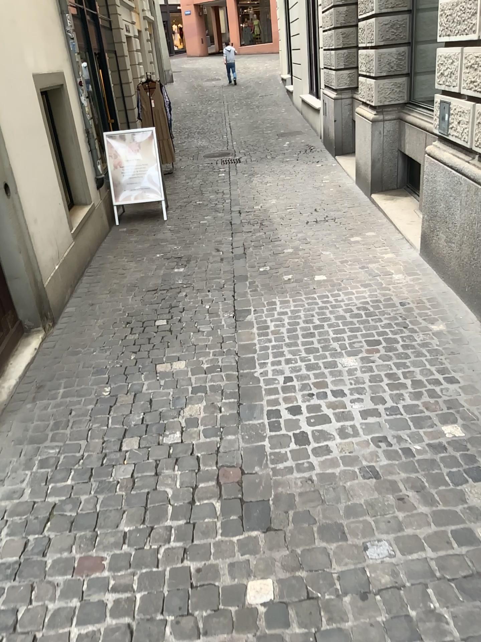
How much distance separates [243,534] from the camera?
6.80 feet

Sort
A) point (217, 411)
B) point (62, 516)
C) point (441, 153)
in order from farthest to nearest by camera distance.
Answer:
1. point (441, 153)
2. point (217, 411)
3. point (62, 516)

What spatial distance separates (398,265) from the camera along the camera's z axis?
4.52m

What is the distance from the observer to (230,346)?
352 centimetres

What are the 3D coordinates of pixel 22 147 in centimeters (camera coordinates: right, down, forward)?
(-155, -119, 382)

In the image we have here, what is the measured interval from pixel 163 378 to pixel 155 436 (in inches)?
22.1

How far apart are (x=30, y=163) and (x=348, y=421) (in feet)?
10.0

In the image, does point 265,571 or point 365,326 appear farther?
point 365,326

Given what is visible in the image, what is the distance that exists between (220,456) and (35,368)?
5.16 ft

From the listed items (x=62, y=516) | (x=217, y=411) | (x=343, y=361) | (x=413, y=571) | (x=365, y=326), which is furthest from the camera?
(x=365, y=326)

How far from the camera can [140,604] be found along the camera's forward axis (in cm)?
183

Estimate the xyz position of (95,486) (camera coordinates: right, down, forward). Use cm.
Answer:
(-64, 77, 238)

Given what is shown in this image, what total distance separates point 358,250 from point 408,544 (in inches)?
132

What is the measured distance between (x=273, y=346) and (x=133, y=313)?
128cm

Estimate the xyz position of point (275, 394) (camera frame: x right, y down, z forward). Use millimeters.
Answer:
(201, 441, 2955)

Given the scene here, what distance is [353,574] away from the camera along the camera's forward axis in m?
1.86

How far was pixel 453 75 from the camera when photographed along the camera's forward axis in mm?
3574

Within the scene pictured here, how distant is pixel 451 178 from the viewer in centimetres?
378

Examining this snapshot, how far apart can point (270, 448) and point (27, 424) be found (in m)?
1.33

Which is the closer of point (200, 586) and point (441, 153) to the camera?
point (200, 586)

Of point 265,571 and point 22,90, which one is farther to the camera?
point 22,90

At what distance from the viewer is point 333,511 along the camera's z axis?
2133 mm

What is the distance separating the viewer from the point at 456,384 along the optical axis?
9.33ft
